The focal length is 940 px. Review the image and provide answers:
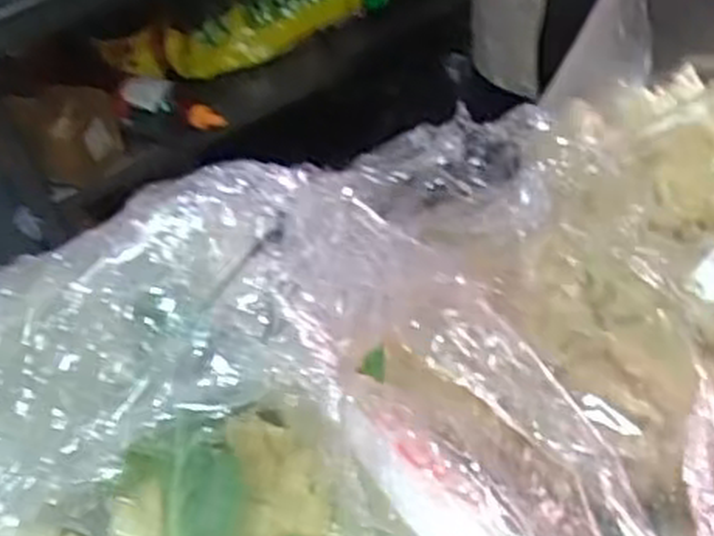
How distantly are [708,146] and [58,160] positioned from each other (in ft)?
2.99

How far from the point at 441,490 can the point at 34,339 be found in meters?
0.20

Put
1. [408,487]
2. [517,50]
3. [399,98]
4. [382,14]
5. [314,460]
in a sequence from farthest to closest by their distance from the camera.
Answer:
[399,98] > [382,14] > [517,50] > [314,460] > [408,487]

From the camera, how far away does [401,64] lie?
157.4 cm

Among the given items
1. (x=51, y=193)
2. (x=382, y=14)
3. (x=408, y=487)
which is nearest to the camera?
(x=408, y=487)

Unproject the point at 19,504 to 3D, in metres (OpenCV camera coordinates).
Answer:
(-0.149, 0.104, 0.423)

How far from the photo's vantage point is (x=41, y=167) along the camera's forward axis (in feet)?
4.15

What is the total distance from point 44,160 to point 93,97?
4.20 inches

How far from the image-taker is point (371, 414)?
44.0cm

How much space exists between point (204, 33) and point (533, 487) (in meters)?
1.10

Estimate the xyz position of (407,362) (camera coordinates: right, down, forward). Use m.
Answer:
(0.024, 0.046, 0.450)

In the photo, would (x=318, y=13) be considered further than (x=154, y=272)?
Yes

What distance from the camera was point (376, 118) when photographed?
161.1cm

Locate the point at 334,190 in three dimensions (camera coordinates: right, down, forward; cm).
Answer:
(-1.1, -3.8, 45.3)

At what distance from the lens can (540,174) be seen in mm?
413

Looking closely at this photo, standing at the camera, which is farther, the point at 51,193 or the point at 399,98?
the point at 399,98

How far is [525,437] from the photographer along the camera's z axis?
1.453ft

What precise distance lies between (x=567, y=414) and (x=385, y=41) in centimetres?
116.2

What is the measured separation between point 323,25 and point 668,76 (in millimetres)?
798

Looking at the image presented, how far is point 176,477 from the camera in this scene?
1.277ft

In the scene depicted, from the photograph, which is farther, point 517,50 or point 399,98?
point 399,98

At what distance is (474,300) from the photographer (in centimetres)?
45.2

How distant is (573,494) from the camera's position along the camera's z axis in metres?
0.43
